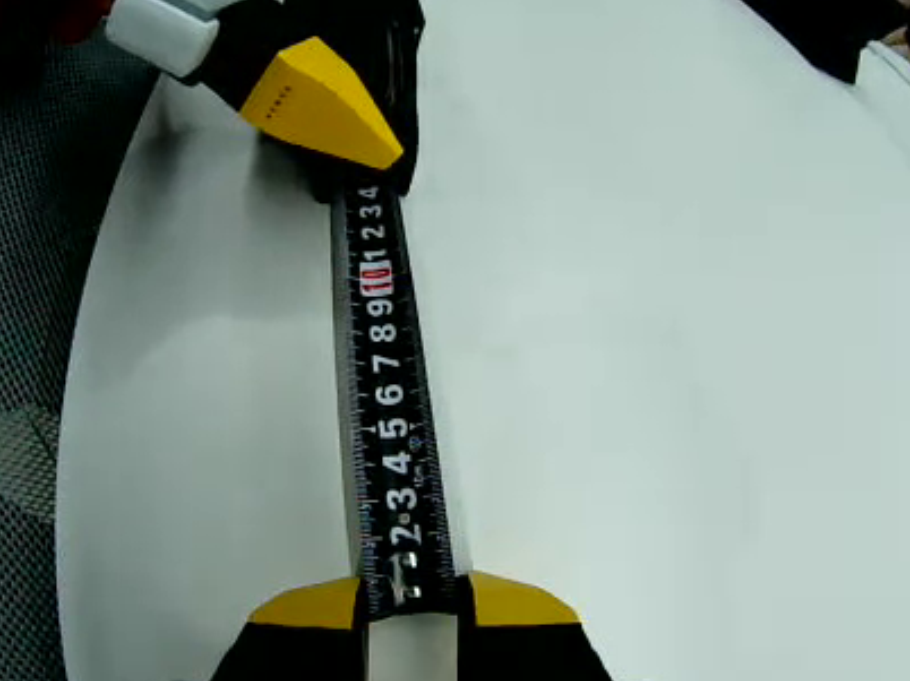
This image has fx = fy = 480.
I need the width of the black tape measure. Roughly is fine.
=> 2 cm.
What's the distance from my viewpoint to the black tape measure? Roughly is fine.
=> 11 cm.
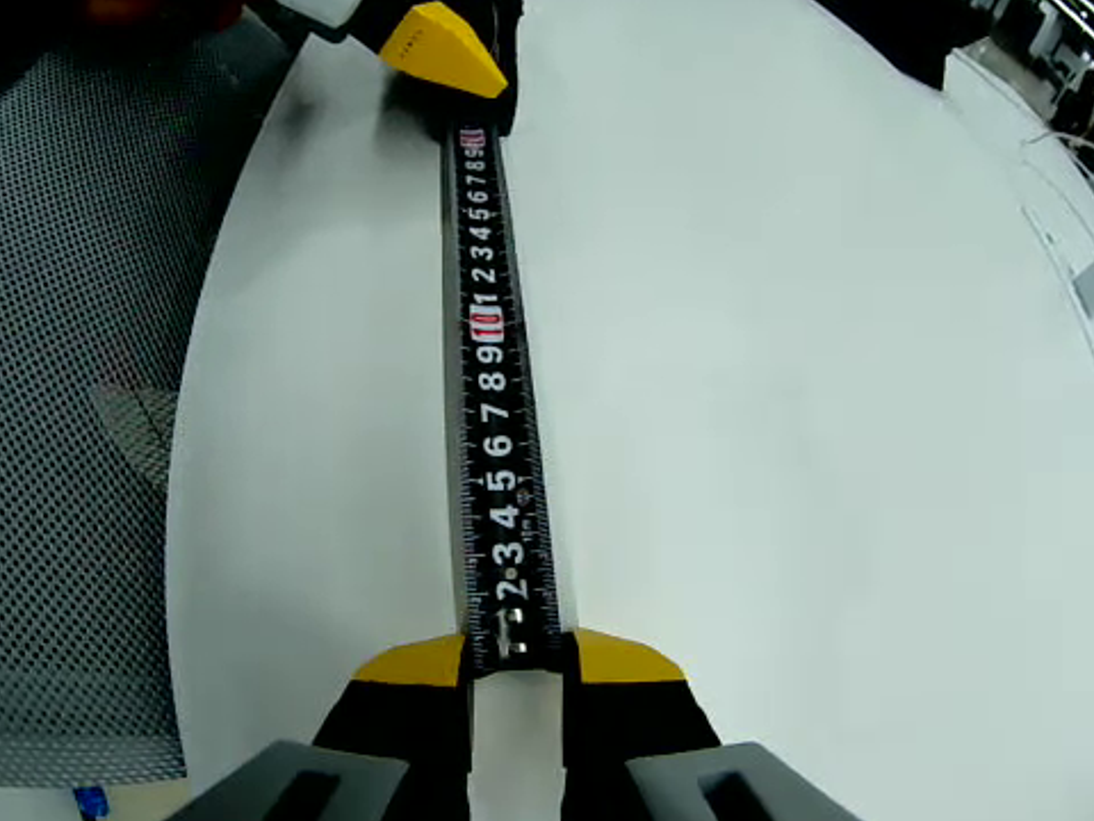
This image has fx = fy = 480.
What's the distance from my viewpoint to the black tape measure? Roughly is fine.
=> 11 cm.
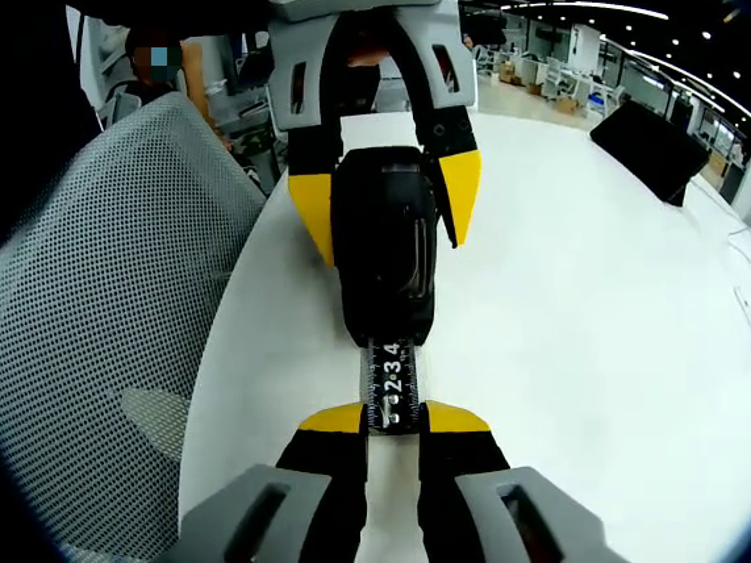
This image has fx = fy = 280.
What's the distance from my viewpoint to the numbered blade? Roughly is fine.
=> 12 cm.
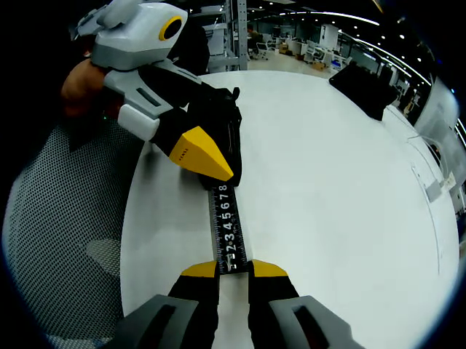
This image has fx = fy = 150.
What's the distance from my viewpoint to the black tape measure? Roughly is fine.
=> 13 cm.
